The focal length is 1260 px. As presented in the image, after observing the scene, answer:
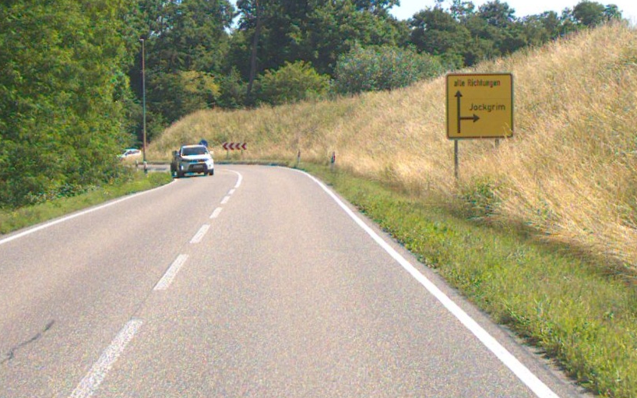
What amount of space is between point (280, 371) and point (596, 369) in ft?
6.68

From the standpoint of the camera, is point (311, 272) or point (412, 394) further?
point (311, 272)

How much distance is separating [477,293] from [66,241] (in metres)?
8.03

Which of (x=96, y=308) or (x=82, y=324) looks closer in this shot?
(x=82, y=324)

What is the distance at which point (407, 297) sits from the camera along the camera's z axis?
484 inches

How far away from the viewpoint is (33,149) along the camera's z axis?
33.3m

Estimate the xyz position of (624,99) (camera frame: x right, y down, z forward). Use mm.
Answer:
(5992, -1873, 24697)

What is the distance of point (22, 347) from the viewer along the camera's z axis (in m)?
9.10

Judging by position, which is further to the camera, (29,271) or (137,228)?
(137,228)

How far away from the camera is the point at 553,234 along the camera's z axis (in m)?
16.4

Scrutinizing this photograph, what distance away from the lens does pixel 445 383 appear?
7.92 metres

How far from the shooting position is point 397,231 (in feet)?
66.1

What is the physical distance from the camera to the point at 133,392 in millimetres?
7522

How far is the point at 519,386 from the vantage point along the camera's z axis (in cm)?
792

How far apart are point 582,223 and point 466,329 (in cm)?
618

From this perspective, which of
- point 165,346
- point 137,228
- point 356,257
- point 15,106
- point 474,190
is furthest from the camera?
point 15,106

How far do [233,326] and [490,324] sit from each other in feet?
7.07

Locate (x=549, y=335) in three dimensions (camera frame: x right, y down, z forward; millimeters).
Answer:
(1711, 961, 9395)

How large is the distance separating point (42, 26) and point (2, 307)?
71.6 ft

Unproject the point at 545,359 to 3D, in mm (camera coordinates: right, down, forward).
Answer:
(1602, 1078, 8947)

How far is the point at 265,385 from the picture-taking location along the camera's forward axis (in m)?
7.85

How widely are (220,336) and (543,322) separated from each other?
2.49m

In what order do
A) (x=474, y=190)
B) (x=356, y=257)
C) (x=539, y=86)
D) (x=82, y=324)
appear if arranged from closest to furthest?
(x=82, y=324)
(x=356, y=257)
(x=474, y=190)
(x=539, y=86)
